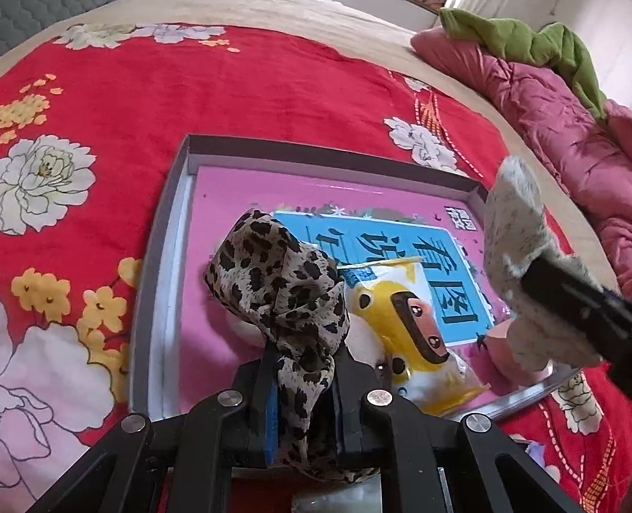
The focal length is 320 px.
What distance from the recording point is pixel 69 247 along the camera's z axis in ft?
0.494

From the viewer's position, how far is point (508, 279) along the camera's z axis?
4.75 inches

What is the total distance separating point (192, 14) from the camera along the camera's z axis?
515 mm

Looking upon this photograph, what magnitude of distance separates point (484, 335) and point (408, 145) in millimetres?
245

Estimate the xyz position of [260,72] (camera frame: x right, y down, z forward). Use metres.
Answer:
(-0.070, -0.237, 0.357)

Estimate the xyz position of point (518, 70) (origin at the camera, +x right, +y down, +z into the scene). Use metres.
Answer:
(0.620, -0.563, 0.701)

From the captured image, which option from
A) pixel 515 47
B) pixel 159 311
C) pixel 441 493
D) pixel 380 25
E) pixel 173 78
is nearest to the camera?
pixel 441 493

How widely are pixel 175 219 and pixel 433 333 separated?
17.2cm

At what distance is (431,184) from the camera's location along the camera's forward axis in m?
0.305

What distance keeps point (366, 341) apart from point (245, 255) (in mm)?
75

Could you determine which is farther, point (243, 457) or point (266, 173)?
point (266, 173)

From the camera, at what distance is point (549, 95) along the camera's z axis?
654mm

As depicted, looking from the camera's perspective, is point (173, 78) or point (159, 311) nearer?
point (159, 311)

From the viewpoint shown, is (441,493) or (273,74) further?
(273,74)

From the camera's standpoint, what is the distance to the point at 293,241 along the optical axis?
0.106 metres

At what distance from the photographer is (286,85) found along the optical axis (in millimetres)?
355

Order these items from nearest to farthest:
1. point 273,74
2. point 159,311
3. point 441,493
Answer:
point 441,493
point 159,311
point 273,74

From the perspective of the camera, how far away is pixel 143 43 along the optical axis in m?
0.332

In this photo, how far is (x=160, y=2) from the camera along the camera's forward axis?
1.832 feet

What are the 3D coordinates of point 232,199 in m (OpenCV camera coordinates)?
(-0.062, -0.042, 0.228)

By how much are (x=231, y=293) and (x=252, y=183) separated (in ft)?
0.509

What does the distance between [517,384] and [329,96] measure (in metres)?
0.376

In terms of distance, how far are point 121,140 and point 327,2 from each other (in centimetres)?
142.4
